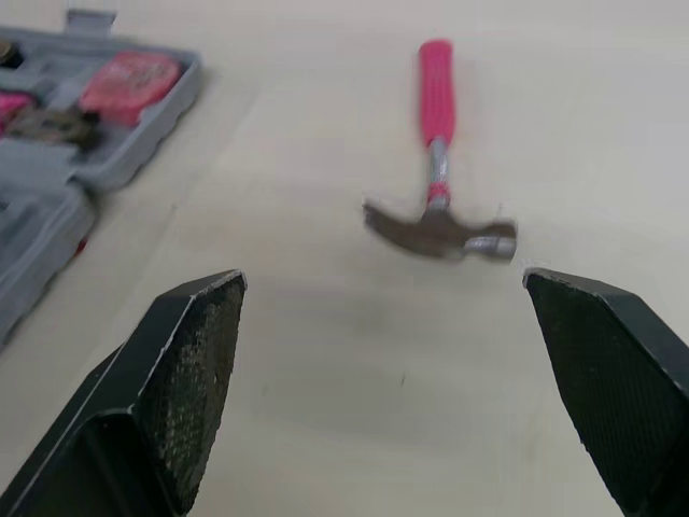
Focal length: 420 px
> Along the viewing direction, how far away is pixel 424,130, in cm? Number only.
25.5
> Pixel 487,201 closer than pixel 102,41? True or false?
True
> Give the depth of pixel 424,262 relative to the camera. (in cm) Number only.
20.3
